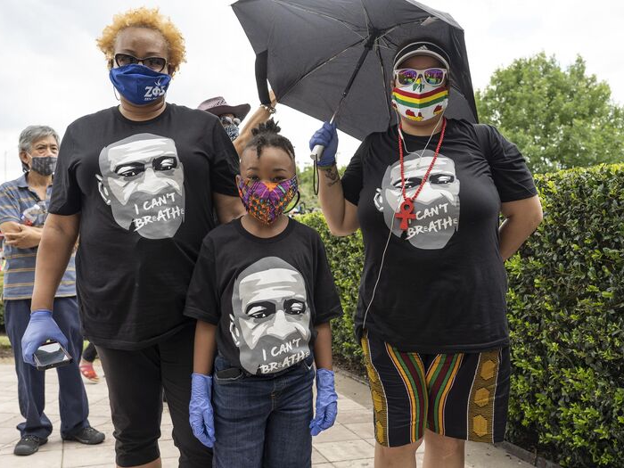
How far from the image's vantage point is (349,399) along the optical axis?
18.0 feet

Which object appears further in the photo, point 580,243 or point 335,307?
point 580,243

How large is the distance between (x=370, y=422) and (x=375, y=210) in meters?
2.95

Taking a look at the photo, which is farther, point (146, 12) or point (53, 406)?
point (53, 406)

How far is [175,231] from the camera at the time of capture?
212cm

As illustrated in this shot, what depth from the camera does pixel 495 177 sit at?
2287 millimetres

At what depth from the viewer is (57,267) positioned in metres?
2.36

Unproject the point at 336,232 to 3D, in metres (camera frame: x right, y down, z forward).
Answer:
(0.11, -0.01, 2.54)

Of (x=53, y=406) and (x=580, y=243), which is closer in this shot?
(x=580, y=243)

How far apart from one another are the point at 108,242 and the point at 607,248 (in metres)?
2.42

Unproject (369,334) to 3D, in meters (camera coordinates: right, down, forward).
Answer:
(0.23, 0.40, 2.29)

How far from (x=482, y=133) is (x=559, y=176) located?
4.55ft

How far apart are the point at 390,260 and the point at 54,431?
3.47m

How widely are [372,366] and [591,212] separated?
164cm

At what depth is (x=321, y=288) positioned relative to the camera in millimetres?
2211

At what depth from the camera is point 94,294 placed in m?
2.14

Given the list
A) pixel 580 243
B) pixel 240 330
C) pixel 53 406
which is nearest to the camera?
pixel 240 330

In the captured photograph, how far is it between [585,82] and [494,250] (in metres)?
27.0

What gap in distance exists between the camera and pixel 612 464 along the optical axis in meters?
3.09

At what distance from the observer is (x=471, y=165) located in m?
2.20

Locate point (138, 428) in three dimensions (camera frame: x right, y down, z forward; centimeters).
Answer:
(-67, 75, 223)

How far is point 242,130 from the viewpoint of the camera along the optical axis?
2.62 m

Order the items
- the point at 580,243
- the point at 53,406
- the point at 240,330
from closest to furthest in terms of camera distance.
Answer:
1. the point at 240,330
2. the point at 580,243
3. the point at 53,406
